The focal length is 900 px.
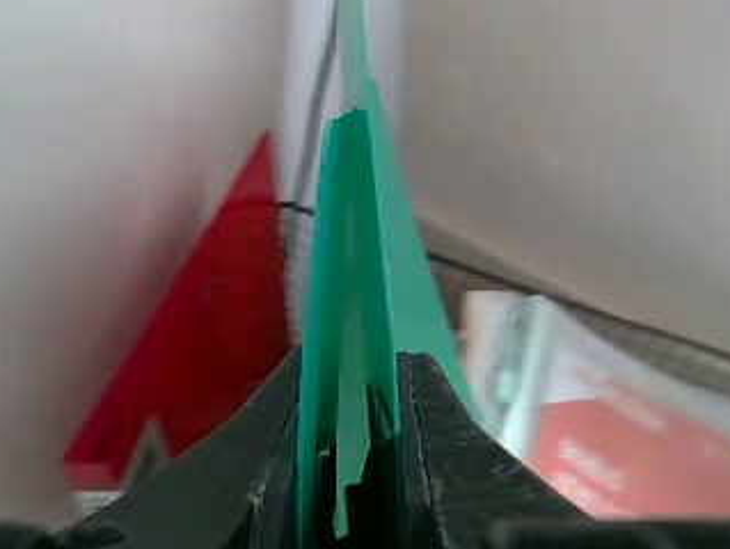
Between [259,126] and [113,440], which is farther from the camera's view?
[259,126]

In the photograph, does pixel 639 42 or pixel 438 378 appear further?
pixel 639 42

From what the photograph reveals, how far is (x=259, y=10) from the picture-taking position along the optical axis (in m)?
0.570

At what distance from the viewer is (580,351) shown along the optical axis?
0.542 metres

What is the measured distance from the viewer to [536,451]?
0.480m

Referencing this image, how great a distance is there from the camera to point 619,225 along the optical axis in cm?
62.5

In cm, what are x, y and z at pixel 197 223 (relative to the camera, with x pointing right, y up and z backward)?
(-11.5, 3.6, -62.5)

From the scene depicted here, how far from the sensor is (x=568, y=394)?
0.515m

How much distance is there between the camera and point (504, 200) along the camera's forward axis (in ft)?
2.223

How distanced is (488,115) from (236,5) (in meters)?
0.201

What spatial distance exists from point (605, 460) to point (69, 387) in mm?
314

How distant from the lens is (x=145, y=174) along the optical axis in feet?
1.688

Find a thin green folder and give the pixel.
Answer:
(355, 223)

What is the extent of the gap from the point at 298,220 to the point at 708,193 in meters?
0.270

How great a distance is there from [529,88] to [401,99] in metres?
0.114

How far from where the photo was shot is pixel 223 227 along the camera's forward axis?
487 millimetres

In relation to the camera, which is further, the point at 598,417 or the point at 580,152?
the point at 580,152

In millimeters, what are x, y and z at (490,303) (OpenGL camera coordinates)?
(77, -17, -545)
